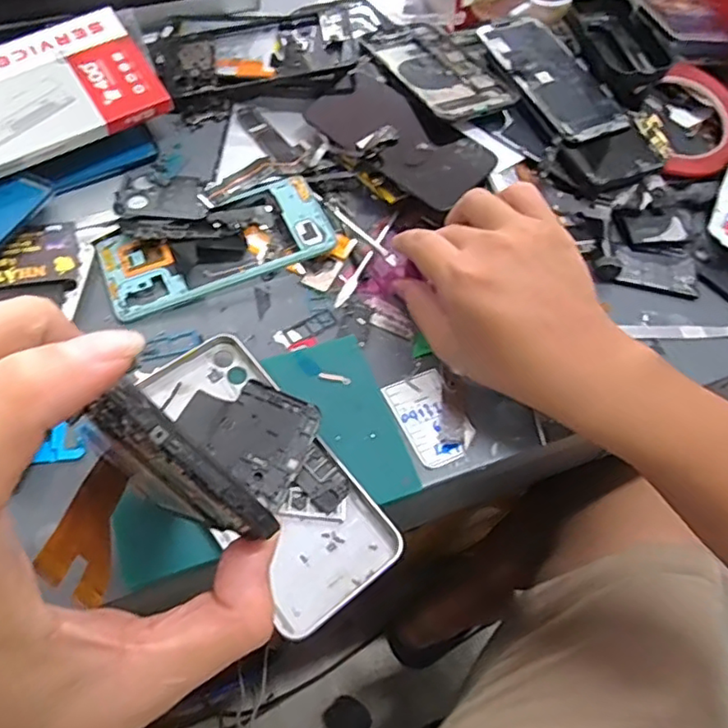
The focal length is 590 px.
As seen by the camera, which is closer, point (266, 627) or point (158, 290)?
point (266, 627)

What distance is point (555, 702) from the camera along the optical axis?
1.707ft

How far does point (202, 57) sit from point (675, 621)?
622mm

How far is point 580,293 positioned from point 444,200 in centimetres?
13.0

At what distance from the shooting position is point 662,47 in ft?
1.65

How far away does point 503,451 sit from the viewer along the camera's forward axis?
14.65 inches

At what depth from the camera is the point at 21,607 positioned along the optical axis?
0.426 feet

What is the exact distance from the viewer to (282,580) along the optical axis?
0.987 ft

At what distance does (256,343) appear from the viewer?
0.39 meters

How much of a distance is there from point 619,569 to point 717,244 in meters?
0.28

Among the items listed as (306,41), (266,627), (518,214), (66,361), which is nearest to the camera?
(66,361)

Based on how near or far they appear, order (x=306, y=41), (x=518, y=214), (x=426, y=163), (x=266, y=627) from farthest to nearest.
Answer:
(x=306, y=41)
(x=426, y=163)
(x=518, y=214)
(x=266, y=627)

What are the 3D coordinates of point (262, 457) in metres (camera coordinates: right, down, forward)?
(-0.057, 0.051, 0.324)

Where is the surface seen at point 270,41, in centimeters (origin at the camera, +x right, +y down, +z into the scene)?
(-8.0, -27.5, 48.9)

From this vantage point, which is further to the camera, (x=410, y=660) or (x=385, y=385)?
(x=410, y=660)

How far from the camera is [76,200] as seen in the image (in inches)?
16.38

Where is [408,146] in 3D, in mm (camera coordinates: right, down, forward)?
(33, -167, 455)

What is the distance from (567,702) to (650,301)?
334 millimetres

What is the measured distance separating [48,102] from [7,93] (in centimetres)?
2.8

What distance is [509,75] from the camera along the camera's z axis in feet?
1.58

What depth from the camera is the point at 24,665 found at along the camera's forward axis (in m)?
0.14

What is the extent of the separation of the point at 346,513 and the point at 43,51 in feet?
1.29

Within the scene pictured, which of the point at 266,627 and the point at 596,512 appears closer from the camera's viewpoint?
the point at 266,627
